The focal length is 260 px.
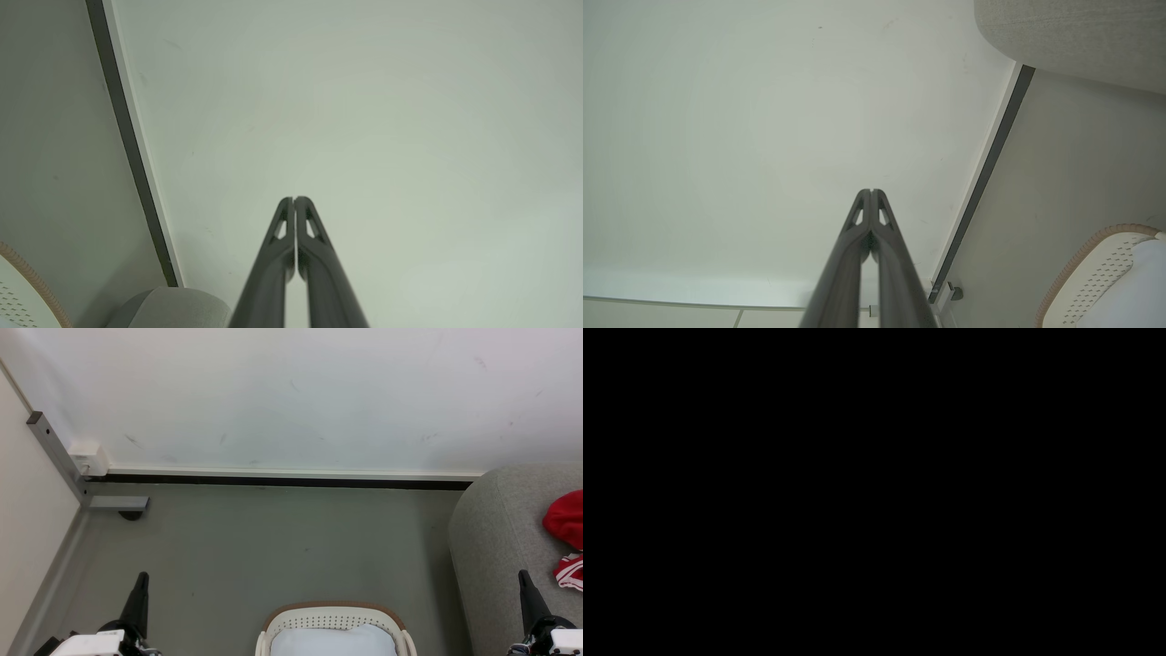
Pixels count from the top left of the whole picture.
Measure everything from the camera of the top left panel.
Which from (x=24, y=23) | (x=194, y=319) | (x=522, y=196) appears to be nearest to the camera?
(x=24, y=23)

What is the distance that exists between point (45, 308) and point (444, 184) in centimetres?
92.6

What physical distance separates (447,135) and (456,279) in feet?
1.830

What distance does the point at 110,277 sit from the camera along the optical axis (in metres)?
0.652

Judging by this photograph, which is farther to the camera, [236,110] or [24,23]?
[236,110]

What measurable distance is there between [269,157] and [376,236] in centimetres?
43.9

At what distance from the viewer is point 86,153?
0.591m

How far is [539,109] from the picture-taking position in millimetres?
652

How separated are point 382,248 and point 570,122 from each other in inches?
24.28

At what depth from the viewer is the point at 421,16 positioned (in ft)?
1.956

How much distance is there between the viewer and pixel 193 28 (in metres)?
0.617

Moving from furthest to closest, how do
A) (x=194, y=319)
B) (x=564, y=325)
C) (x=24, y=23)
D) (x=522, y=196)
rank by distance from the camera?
(x=564, y=325)
(x=522, y=196)
(x=194, y=319)
(x=24, y=23)

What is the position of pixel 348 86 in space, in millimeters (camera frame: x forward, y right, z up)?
(659, 142, 193)

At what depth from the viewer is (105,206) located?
647mm

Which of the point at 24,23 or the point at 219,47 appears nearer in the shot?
the point at 24,23

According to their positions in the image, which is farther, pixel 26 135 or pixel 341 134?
pixel 341 134

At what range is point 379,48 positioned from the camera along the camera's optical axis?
0.624m

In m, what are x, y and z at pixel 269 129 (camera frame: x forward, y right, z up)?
(0.705, -0.060, 0.094)

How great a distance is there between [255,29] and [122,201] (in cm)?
58.6

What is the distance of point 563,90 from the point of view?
63.1 centimetres

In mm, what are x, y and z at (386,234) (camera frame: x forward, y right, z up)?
(825, 308, -229)

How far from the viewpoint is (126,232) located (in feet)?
2.374

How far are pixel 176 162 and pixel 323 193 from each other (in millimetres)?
446
